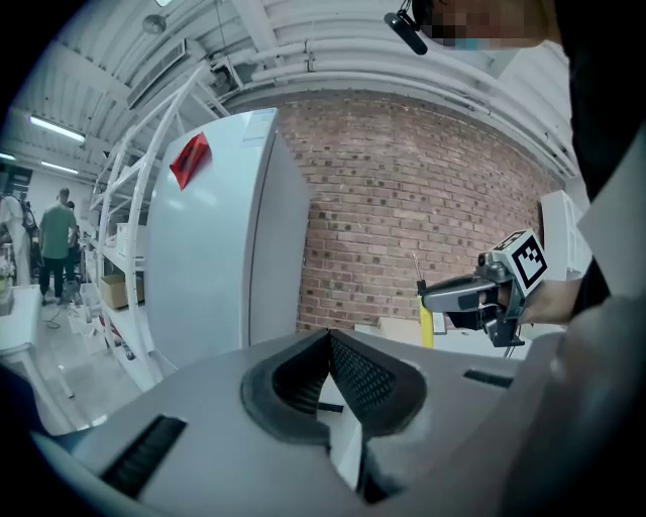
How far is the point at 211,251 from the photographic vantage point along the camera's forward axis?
12.55 inches

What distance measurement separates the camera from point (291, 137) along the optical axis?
3.055ft

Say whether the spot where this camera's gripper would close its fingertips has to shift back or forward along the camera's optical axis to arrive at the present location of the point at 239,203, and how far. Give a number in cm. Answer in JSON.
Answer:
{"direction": "forward", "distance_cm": 19.9}

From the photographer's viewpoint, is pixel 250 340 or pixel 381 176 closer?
pixel 250 340

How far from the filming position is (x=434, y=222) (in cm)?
82.4

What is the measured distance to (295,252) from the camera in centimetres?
69.4

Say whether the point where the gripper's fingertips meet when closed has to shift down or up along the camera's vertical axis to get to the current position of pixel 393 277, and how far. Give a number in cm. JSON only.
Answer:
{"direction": "down", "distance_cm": 6.7}

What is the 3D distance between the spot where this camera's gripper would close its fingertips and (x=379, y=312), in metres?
0.866

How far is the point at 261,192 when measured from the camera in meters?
0.357

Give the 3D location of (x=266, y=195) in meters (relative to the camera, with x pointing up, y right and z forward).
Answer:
(0.167, -0.158, 0.383)

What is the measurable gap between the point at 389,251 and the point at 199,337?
0.938 m

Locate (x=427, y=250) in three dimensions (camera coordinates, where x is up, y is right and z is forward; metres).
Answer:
(0.036, 0.621, 0.831)

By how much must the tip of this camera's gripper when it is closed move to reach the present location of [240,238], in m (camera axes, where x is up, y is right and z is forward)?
(0.093, -0.194, 0.200)

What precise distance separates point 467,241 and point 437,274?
32.4 centimetres

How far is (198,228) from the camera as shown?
1.061 ft

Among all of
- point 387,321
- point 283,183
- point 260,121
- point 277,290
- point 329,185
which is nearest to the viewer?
point 260,121

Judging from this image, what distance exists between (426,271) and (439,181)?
1.990ft

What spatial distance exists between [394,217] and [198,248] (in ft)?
3.057

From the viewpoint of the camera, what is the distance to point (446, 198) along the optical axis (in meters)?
0.811

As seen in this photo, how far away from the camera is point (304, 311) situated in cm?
91.9

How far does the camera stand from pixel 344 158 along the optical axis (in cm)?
88.8

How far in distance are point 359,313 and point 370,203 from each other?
66.8 cm

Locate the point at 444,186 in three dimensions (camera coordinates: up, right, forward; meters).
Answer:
(0.469, 0.791, 0.811)

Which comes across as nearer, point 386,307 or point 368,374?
point 368,374

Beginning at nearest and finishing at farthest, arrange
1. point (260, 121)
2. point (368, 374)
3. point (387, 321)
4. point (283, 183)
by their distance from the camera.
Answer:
point (368, 374) → point (260, 121) → point (283, 183) → point (387, 321)

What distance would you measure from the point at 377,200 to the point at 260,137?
2.410 feet

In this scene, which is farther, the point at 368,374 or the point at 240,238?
the point at 240,238
